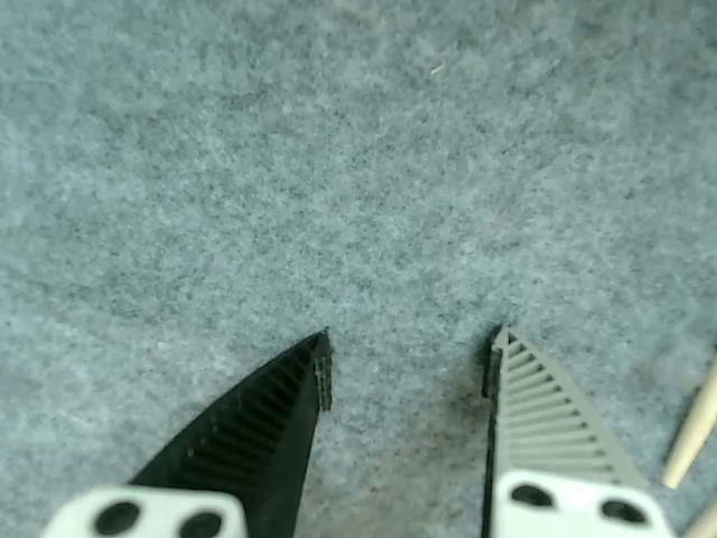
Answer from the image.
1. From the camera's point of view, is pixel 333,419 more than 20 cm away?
nope
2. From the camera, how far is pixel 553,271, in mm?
128 mm
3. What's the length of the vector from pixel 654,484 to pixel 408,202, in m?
0.105 m
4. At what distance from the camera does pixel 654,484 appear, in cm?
14.1 cm
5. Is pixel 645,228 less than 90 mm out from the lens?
nope
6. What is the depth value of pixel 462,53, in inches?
4.6 in
